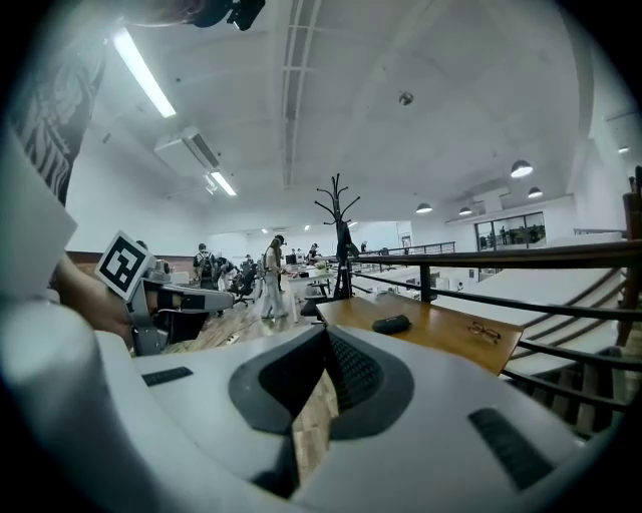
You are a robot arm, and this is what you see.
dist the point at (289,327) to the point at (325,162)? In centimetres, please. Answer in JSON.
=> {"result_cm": 397.7}
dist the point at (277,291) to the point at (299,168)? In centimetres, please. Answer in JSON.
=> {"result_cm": 325.6}
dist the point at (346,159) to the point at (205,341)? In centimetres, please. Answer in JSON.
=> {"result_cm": 494.0}
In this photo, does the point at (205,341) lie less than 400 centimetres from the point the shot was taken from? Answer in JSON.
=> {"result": true}
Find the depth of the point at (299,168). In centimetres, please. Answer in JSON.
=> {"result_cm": 387.9}
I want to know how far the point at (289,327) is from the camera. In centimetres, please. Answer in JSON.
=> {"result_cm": 230.2}
